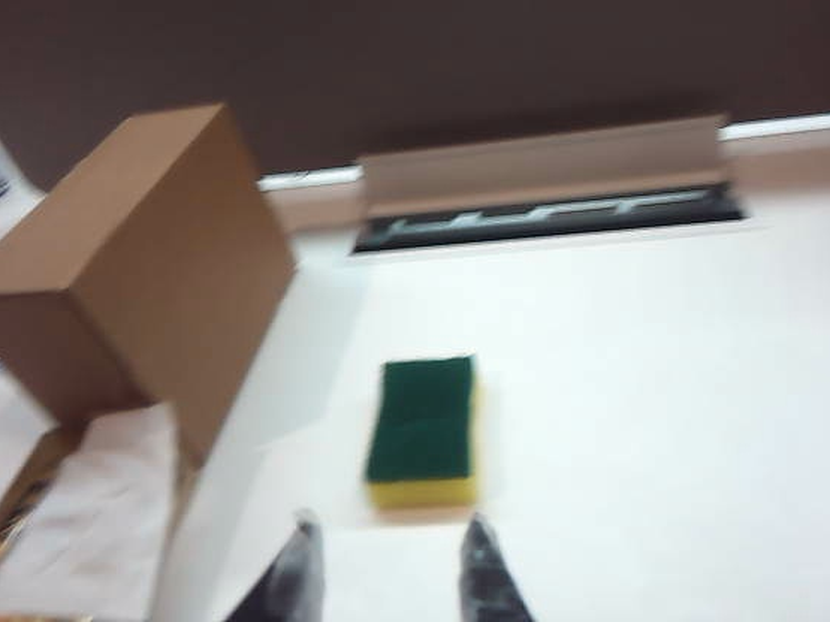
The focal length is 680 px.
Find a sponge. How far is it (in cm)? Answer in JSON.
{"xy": [419, 465], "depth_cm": 42.5}
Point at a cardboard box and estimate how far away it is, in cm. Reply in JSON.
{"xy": [130, 293], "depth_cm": 42.9}
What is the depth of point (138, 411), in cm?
44.1
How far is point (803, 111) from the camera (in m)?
0.682
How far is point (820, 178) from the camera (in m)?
0.643
